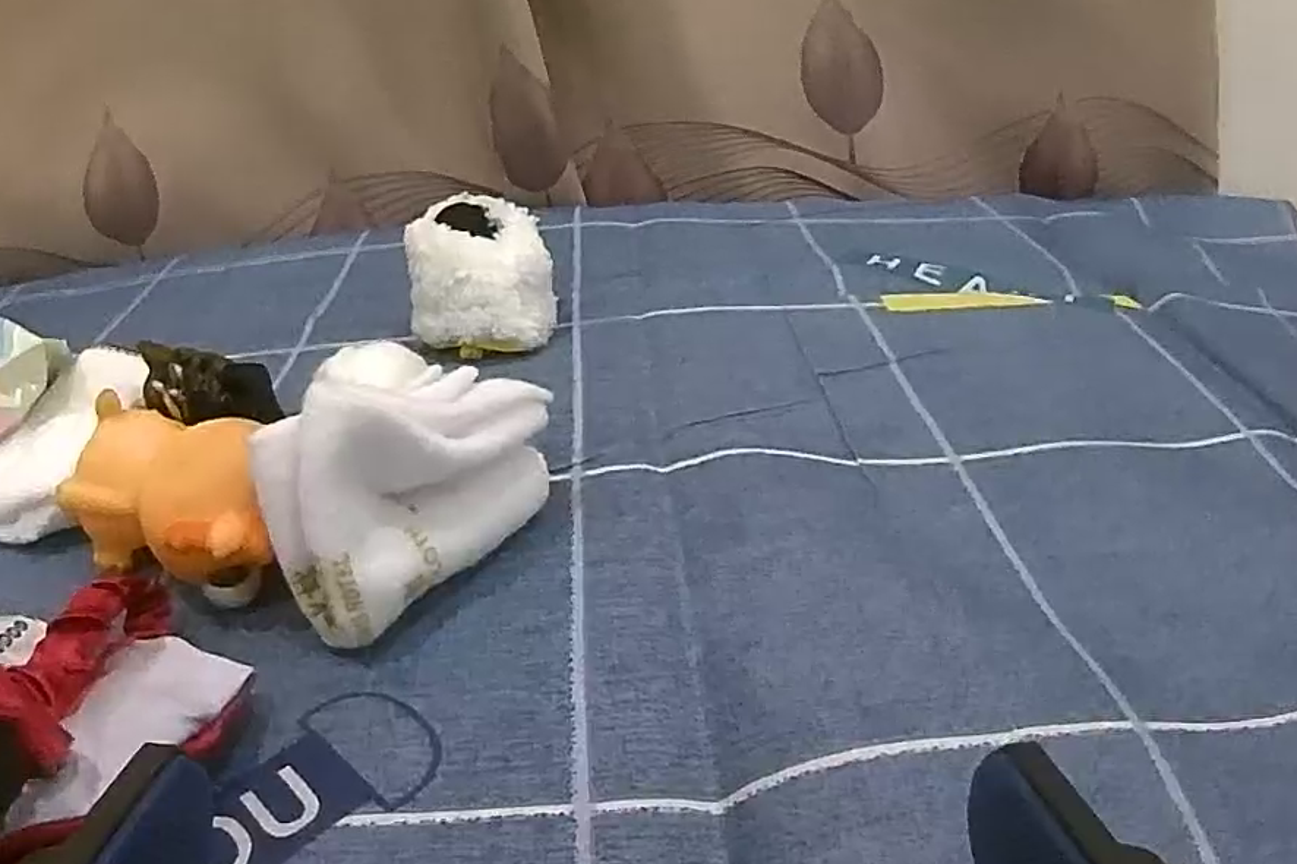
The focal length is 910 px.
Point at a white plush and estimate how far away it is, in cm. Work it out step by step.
Pixel: (477, 290)
Edge pixels: (410, 279), (551, 267)
Apparent size = √((551 − 410)² + (279 − 267)²) = 142 px
Actual size ≈ 5.7 cm
Distance = focal length × actual size / apparent size = 910 × 5.7 / 142 = 36.5 cm
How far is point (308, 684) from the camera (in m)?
0.209
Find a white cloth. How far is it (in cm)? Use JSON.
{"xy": [404, 469], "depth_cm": 21.3}
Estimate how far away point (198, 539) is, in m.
0.214
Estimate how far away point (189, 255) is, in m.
0.512
